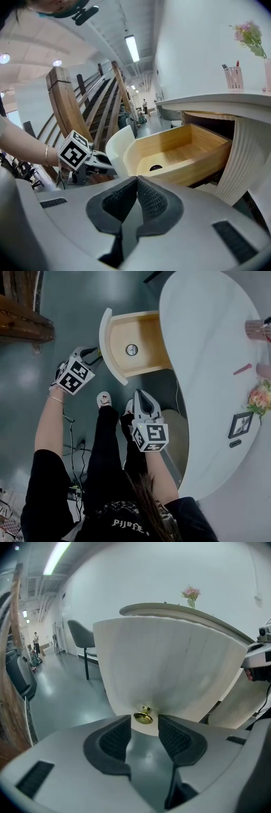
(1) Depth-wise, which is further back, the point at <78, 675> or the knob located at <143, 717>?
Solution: point at <78, 675>
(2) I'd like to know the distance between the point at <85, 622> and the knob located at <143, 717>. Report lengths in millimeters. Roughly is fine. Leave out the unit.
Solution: 1790
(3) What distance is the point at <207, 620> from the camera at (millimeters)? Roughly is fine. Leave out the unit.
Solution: 141
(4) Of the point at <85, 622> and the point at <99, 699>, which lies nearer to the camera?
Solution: point at <99, 699>
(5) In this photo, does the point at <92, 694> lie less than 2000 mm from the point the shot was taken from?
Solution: Yes
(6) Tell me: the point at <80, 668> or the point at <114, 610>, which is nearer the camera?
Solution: point at <114, 610>
